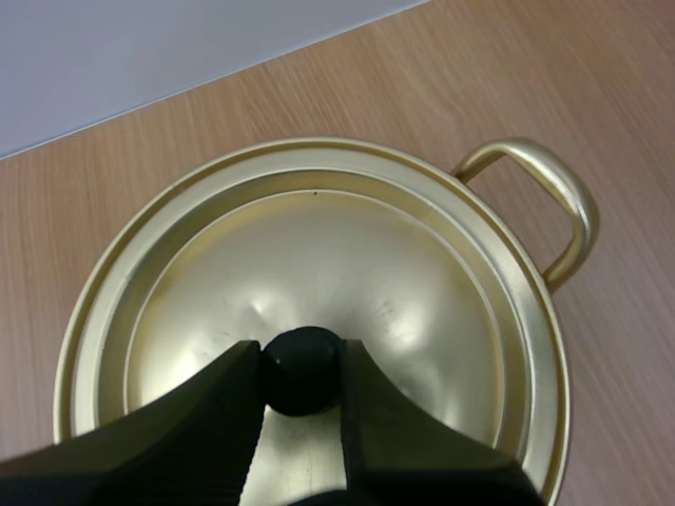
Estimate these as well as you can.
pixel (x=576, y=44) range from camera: 24 cm.
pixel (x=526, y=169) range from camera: 13 cm.
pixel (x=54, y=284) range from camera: 24 cm.
